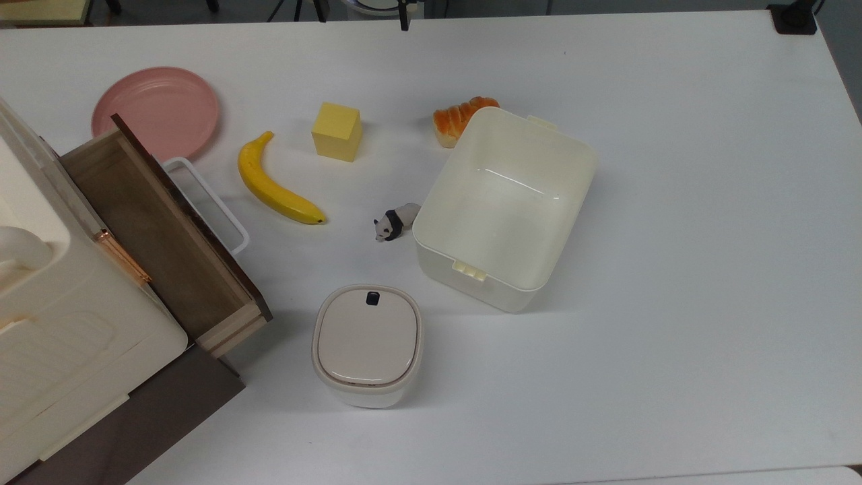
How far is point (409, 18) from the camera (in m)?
0.639
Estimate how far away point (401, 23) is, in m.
0.643
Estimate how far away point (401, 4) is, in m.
0.616
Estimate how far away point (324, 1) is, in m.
0.653
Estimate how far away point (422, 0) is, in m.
0.606
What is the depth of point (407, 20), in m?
0.642
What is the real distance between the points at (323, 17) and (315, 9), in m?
0.012
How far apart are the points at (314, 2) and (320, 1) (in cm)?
0.7
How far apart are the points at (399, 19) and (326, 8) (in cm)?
8.8
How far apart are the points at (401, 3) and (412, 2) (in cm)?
2.1
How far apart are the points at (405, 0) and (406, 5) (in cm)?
1.3
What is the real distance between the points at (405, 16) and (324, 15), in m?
0.093
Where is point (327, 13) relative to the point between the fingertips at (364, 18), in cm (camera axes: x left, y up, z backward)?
4.1, 0.6, -0.3
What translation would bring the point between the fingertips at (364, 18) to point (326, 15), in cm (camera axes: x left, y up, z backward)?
4.2, 0.3, -0.1
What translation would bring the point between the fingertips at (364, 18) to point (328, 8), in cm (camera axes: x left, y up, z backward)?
4.1, 1.2, -0.3
